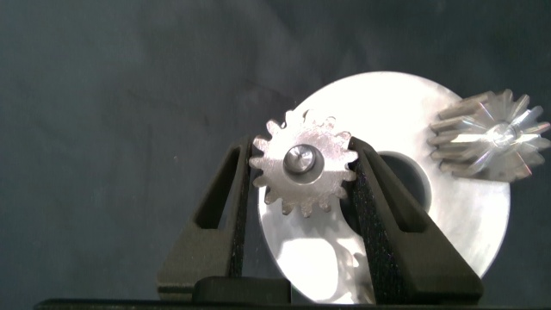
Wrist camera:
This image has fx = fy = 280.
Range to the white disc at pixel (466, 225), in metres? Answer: approx. 0.154 m
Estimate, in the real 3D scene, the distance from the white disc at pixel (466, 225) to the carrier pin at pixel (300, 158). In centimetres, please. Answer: approx. 11.0 cm
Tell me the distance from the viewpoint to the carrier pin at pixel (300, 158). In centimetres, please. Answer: approx. 11.5 cm
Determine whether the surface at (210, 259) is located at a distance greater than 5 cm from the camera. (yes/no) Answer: yes
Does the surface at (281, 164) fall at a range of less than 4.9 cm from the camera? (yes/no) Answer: no
